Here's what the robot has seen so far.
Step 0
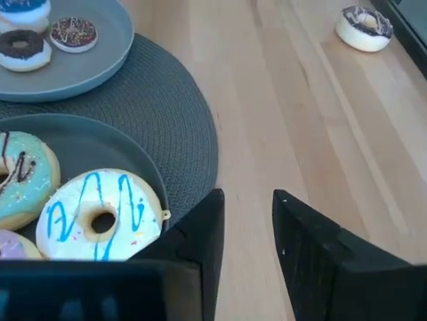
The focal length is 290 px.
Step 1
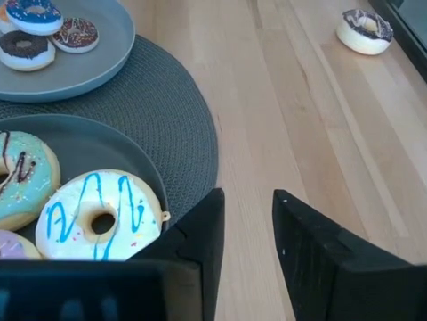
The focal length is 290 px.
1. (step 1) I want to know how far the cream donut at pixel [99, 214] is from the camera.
211 mm
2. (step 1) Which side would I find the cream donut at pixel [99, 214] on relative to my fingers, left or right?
left
